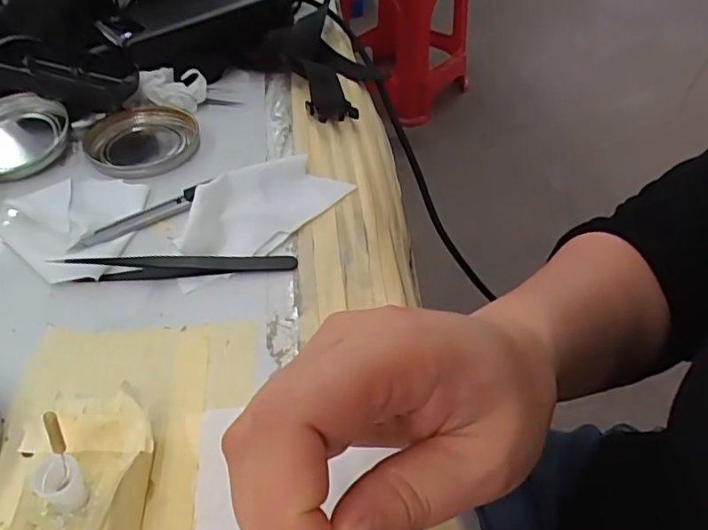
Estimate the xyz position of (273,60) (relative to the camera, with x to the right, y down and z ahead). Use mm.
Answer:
(-64, -163, 450)

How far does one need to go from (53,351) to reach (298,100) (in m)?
0.256

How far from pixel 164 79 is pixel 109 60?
0.041 m

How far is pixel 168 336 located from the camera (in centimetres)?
27.7

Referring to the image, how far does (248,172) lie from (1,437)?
194 mm

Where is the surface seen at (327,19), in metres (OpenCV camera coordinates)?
(-0.025, -0.227, 0.526)

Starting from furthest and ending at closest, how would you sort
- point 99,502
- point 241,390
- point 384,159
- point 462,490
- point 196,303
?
point 384,159
point 196,303
point 241,390
point 99,502
point 462,490

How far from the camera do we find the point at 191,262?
11.91 inches

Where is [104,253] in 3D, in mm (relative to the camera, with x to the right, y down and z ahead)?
(-142, -6, 312)

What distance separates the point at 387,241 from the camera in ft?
1.073

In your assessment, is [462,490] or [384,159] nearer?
[462,490]

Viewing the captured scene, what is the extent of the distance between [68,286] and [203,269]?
7.4cm

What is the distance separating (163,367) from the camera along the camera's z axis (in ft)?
0.855

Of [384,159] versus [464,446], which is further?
[384,159]

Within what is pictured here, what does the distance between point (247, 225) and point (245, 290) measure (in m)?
0.044

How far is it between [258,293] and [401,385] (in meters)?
0.169

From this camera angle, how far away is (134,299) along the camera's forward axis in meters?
0.295

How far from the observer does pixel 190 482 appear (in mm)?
223

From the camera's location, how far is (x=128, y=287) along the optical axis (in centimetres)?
30.0

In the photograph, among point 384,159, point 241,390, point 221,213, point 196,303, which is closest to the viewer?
point 241,390

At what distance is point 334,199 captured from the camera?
1.129 feet

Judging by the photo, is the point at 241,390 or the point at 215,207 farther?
the point at 215,207

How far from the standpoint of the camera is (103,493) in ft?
0.607
